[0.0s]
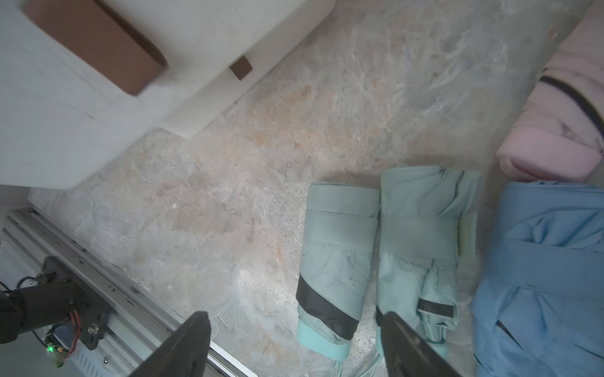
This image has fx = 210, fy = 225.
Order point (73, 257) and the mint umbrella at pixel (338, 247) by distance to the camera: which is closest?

mint umbrella at pixel (338, 247)

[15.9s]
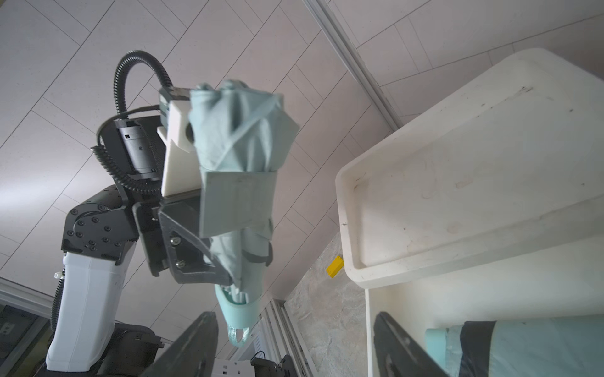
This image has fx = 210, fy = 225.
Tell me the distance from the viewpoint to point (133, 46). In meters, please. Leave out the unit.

0.509

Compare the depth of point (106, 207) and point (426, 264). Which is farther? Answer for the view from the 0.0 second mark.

point (106, 207)

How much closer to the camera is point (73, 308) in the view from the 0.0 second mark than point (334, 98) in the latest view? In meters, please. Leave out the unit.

0.308

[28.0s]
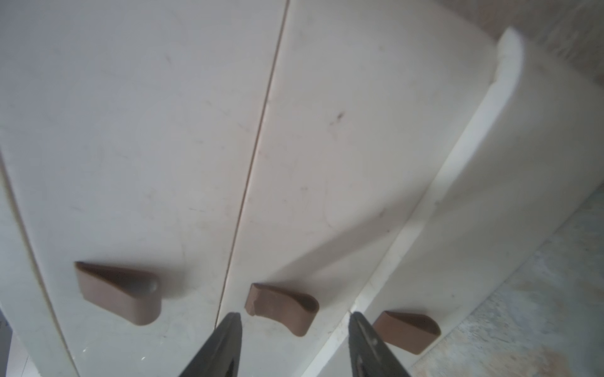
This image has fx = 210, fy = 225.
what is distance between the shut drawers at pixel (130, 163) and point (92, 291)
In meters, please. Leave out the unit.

0.066

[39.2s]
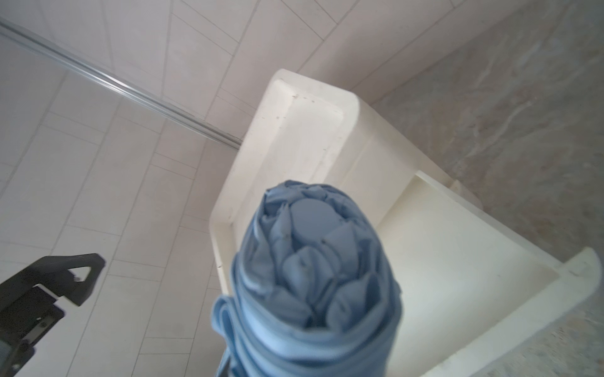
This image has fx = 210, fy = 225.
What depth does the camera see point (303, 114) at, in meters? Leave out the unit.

0.296

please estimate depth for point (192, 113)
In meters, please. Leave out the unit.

0.685

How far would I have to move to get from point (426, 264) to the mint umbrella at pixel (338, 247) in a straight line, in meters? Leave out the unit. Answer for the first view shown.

0.074

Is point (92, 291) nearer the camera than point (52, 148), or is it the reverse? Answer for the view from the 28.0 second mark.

point (52, 148)

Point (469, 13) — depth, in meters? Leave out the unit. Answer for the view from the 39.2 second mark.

0.345

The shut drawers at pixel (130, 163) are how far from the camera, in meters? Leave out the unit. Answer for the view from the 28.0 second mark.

0.072

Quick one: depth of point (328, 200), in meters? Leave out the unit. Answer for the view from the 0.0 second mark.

0.211

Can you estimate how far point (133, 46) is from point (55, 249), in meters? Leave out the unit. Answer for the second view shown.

0.539

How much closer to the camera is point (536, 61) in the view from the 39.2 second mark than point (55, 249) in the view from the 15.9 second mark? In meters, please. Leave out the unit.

0.278

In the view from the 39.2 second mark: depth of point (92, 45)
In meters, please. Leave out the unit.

0.524

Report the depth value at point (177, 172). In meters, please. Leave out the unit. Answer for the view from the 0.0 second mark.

0.330

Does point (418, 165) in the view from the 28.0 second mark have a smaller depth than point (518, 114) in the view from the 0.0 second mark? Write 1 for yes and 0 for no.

1

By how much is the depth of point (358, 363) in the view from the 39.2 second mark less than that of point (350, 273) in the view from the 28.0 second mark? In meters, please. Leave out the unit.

0.054

